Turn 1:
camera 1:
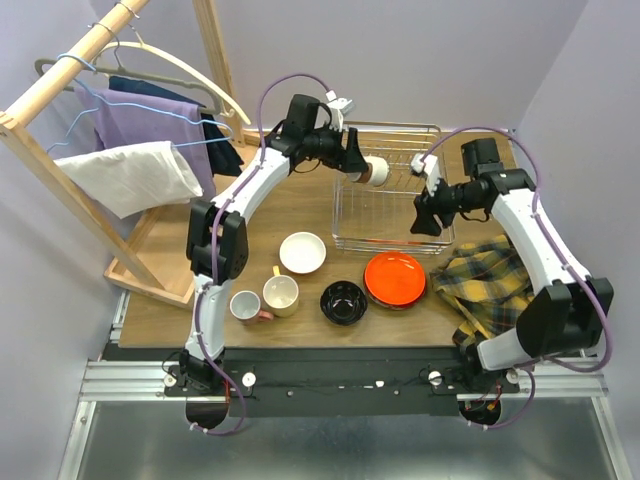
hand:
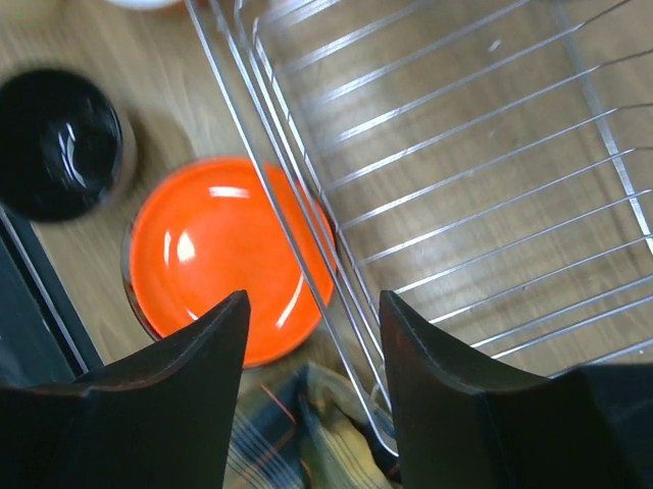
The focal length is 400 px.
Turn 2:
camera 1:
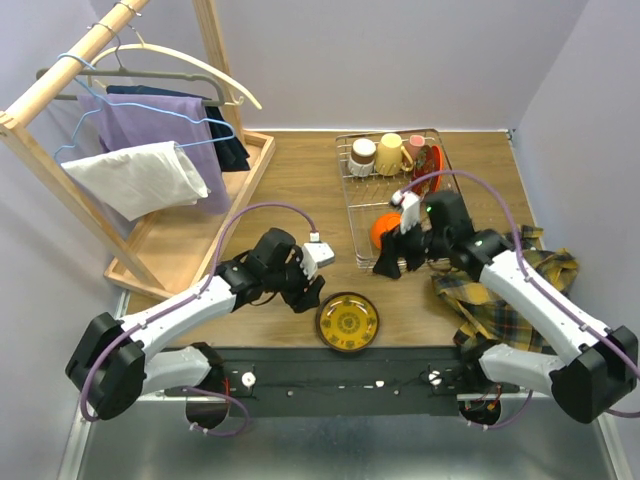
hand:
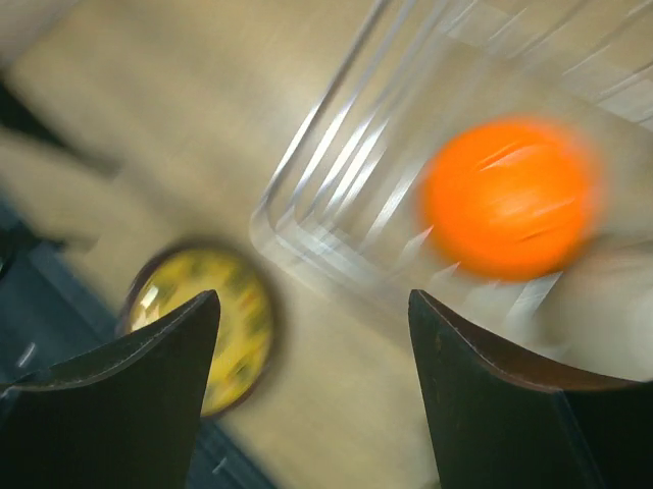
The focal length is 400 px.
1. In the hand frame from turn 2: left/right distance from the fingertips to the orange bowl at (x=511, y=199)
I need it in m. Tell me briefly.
Around 0.115m to the right.
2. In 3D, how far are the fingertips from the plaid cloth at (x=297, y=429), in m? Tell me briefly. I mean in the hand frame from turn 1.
0.163m.
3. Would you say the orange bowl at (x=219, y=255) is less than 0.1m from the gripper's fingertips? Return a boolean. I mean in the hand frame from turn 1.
false
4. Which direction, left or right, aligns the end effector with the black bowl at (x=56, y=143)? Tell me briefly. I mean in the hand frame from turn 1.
Going by the photo, left.
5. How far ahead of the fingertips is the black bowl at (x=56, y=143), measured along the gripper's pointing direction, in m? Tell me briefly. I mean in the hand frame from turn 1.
The black bowl at (x=56, y=143) is 0.191m ahead.
